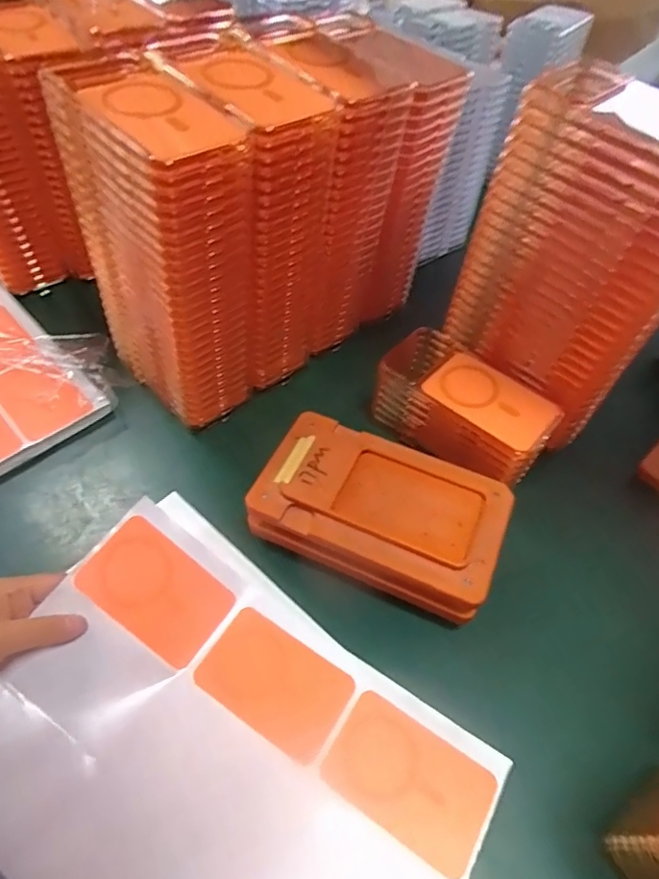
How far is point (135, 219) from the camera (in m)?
0.443
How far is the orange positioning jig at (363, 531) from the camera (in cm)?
46.0
